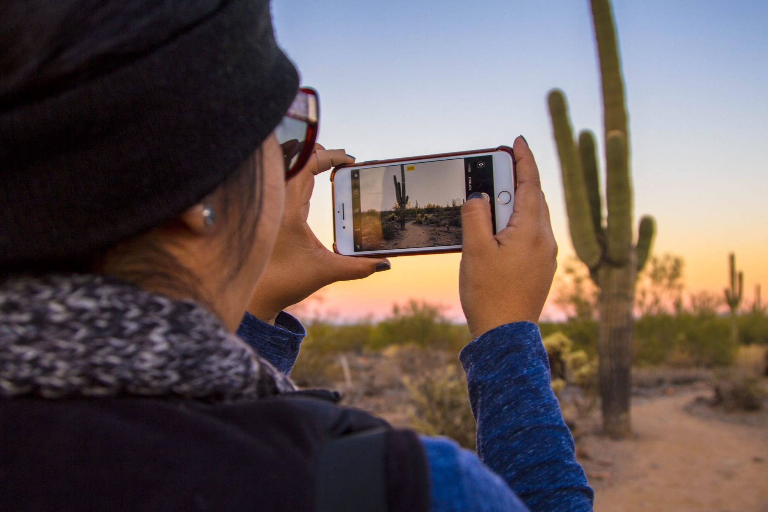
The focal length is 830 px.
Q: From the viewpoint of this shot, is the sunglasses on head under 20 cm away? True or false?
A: False.
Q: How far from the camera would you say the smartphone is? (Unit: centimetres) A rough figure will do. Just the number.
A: 66
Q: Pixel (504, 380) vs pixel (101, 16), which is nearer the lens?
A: pixel (101, 16)
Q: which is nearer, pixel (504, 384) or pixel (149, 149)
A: pixel (149, 149)
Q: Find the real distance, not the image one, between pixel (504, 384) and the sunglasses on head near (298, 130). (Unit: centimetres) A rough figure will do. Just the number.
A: 17
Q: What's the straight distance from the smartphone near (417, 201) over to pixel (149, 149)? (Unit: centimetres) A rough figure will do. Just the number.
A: 34
